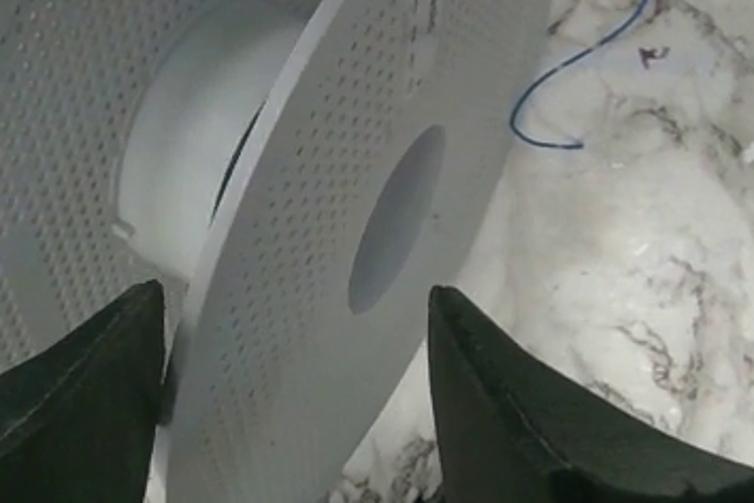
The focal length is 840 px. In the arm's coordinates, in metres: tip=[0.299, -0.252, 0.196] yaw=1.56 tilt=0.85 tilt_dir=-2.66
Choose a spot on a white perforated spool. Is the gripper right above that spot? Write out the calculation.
White perforated spool: pixel (284, 148)
Going straight down, the gripper lands at: (544, 185)
Error right in the picture ~ 0.002 m
Error up in the picture ~ 0.028 m
Picture right, in the arm's axes = (cos(yaw), sin(yaw)) = (cos(1.56), sin(1.56)) = (0.011, 1.000)
Picture up, in the arm's axes = (-sin(yaw), cos(yaw)) = (-1.000, 0.011)
Move = error right * picture right + error up * picture up = 0.002 * (0.011, 1.000) + 0.028 * (-1.000, 0.011) = (-0.028, 0.002) m
Target = tip + move = (0.299, -0.252) + (-0.028, 0.002) = (0.271, -0.250) m
Distance to move = sqrt((-0.028)**2 + 0.002**2) = 0.028 m
Lined up (within 0.02 m)? 0.028 >= 0.02, so no
